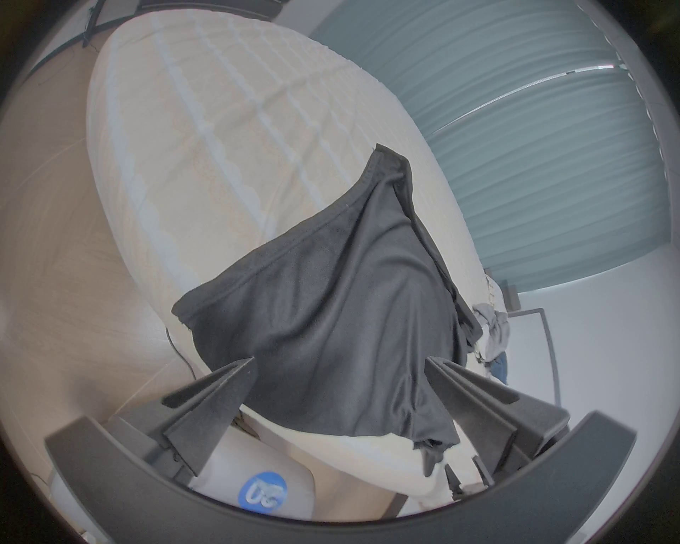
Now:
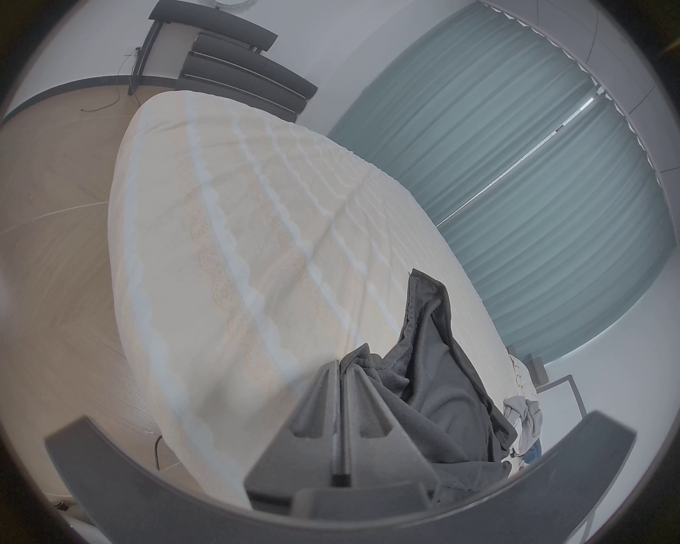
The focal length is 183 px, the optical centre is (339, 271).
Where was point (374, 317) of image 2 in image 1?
[323, 161]
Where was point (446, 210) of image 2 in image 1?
[436, 122]
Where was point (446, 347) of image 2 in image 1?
[407, 219]
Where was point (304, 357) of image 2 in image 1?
[246, 169]
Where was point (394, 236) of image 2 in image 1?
[361, 118]
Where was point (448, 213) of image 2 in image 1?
[438, 126]
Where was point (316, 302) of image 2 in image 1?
[263, 136]
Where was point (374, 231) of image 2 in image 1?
[337, 106]
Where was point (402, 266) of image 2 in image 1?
[366, 141]
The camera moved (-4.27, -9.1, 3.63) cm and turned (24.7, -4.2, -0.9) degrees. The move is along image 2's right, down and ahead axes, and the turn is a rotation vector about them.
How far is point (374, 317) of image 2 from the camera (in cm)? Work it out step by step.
Match in image 1: (323, 161)
Lens distortion: too large to triangulate
Estimated depth ≈ 21.0 cm
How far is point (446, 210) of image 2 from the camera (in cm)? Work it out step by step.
Match in image 1: (436, 122)
Lens distortion: too large to triangulate
Estimated depth ≈ 138.8 cm
